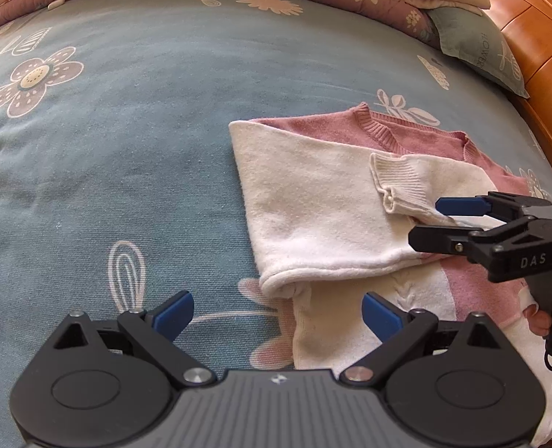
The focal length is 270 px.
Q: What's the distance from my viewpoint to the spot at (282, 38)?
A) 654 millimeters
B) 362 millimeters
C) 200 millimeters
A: B) 362 millimeters
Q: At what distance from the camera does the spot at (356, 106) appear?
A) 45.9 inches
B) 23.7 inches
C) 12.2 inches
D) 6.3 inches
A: C) 12.2 inches
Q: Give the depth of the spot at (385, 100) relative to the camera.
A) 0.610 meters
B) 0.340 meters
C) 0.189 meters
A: B) 0.340 meters
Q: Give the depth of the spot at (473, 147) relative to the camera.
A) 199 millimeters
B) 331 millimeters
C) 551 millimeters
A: B) 331 millimeters
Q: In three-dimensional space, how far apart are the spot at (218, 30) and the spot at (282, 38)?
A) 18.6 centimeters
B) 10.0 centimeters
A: B) 10.0 centimeters
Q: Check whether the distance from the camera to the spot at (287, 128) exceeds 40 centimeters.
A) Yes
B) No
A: B) No
